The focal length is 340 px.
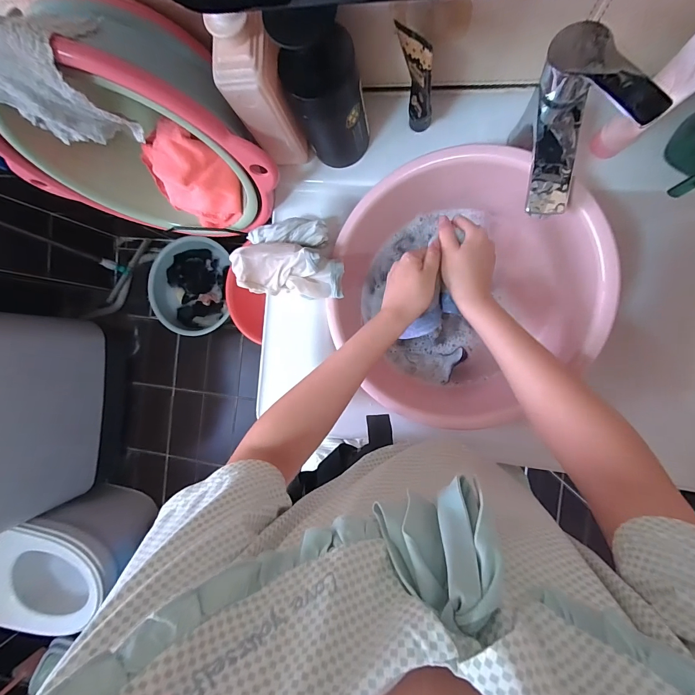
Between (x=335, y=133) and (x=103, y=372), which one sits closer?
(x=335, y=133)

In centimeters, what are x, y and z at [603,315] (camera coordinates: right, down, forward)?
(27.3, -3.5, 36.3)

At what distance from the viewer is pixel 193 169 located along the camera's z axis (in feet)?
1.75

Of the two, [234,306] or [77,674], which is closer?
[77,674]

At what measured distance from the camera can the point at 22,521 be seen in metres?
1.24

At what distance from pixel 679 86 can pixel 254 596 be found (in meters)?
0.54

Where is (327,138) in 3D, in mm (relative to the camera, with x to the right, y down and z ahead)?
(-26, -271, 441)

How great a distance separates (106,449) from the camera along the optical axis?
1487 millimetres

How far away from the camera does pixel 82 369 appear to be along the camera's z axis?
53.51 inches

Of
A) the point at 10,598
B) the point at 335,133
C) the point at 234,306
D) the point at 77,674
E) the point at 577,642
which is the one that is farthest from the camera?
the point at 10,598

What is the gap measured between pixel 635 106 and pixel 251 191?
42.7cm

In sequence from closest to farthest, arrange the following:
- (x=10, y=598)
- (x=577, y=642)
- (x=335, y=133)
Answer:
(x=577, y=642)
(x=335, y=133)
(x=10, y=598)

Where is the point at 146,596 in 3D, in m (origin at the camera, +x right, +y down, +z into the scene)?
(-0.112, 0.138, 0.188)

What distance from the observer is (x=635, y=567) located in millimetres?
216

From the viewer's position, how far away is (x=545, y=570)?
0.21 metres

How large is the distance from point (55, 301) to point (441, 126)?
5.371 ft

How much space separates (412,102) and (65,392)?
4.962ft

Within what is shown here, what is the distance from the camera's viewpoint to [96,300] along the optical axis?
1.57 metres

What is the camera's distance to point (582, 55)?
0.30 meters

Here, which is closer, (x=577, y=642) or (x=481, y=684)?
(x=481, y=684)

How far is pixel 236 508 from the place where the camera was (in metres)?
0.27

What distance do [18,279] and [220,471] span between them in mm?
1484

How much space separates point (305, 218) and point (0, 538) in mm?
1566
